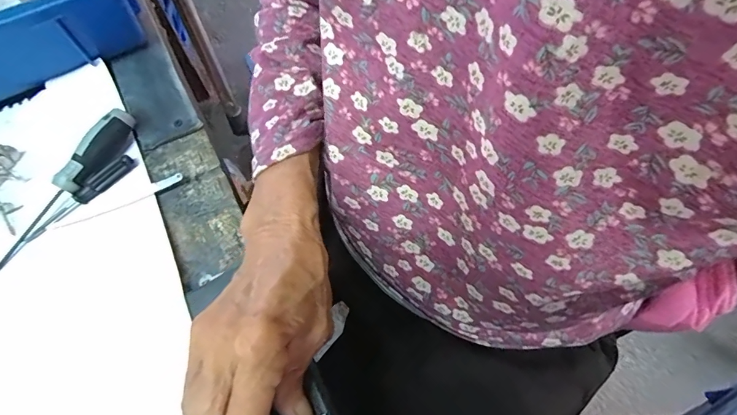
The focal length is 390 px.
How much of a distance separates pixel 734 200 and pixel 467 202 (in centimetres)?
10.6

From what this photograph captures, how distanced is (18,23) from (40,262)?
0.188 meters

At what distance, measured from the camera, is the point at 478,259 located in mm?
222

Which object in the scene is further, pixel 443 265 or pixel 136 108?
pixel 136 108

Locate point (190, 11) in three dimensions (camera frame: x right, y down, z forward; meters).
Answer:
(-0.362, -0.400, 0.790)

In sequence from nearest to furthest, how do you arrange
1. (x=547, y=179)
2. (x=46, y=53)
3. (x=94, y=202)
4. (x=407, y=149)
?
(x=547, y=179) < (x=407, y=149) < (x=94, y=202) < (x=46, y=53)

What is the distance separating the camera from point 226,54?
139.7 centimetres

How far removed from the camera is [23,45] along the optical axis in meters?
0.321

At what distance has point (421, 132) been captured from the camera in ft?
0.691

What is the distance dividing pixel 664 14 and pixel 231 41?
1.518m

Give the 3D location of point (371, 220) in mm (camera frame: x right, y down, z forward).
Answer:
(2, 9, 253)

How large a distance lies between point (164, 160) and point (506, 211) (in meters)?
0.277

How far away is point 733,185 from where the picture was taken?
141mm

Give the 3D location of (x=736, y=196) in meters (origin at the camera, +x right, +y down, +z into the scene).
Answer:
(0.134, -0.004, 0.141)

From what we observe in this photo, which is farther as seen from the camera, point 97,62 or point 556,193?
point 97,62

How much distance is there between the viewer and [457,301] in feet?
0.867

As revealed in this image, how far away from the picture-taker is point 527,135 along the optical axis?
0.155 m

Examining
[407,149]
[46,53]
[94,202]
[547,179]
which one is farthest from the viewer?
[46,53]

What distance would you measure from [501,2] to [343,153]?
11.7 centimetres

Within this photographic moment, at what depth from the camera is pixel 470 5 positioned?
0.518 ft

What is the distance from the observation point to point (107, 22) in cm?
35.6

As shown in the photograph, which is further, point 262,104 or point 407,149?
point 262,104

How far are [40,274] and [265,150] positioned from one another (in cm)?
20.5
